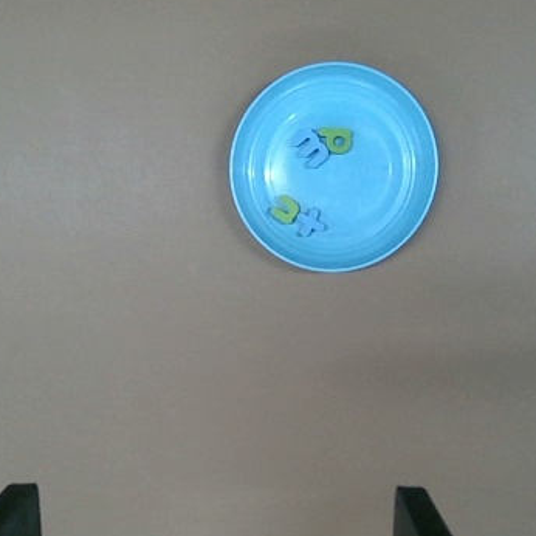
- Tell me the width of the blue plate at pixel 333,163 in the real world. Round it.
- approx. 20 centimetres
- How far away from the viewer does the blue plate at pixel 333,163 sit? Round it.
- approx. 59 centimetres
